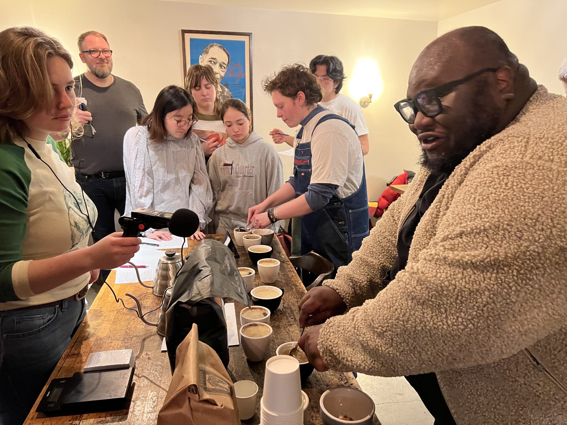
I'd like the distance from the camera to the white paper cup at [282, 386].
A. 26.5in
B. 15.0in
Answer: A
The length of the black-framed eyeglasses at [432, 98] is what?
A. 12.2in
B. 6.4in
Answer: B
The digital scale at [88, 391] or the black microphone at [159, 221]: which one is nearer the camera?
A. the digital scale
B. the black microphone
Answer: A
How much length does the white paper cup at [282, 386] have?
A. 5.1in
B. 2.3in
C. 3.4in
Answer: C
